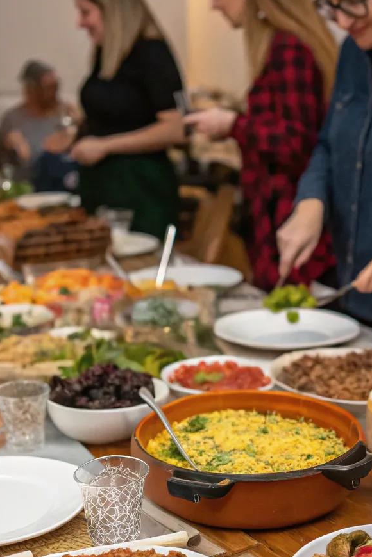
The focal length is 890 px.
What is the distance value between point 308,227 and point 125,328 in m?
0.72

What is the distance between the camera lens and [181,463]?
1442mm

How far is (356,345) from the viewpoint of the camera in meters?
2.33

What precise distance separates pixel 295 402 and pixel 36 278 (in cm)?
140

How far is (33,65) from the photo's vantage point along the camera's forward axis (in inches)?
286

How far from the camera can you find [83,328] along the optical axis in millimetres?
2278

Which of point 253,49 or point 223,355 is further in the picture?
point 253,49

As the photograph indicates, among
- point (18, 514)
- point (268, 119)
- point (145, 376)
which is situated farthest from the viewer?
point (268, 119)

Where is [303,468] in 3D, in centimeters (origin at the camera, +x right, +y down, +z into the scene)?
(18, 29, 137)

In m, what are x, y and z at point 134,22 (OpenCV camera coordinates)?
(-0.25, -1.22, 4.32)

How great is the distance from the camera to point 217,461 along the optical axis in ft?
4.65

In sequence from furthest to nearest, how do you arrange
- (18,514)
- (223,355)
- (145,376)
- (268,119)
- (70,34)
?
(70,34) > (268,119) > (223,355) > (145,376) > (18,514)

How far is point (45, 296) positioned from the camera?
263 cm

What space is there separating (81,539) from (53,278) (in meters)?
1.50

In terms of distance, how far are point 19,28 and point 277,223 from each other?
4555 millimetres

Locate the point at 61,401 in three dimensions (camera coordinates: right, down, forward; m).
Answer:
(-0.24, 0.24, 1.71)

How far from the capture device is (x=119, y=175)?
4.42 metres

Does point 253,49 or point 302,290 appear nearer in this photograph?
point 302,290

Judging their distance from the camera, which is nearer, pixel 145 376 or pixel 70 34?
pixel 145 376

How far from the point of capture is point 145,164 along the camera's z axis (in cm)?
443

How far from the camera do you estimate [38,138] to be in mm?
6852

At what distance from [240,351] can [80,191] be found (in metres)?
2.51

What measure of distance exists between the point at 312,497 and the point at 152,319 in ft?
3.01
